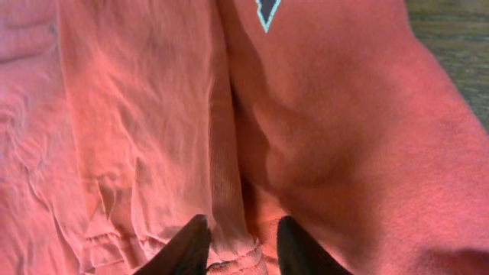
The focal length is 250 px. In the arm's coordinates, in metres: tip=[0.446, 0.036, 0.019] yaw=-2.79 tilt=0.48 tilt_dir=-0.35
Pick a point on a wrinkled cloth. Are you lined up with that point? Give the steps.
Wrinkled cloth: pixel (187, 110)
Where the gripper would land: (247, 220)
Error right in the image ~ -0.034 m
Error up in the image ~ 0.044 m
Image right, in the arm's axes = (cos(yaw), sin(yaw)) = (cos(-2.79), sin(-2.79)) = (-0.939, -0.344)
Image up, in the arm's axes = (-sin(yaw), cos(yaw)) = (0.344, -0.939)
Move = error right * image right + error up * image up = -0.034 * (-0.939, -0.344) + 0.044 * (0.344, -0.939) = (0.047, -0.030) m
New position = tip + move = (0.446, 0.036) + (0.047, -0.030) = (0.493, 0.006) m
Length of the move = sqrt(0.047**2 + (-0.030)**2) = 0.056 m
Lined up (within 0.02 m)? 0.056 >= 0.02, so no
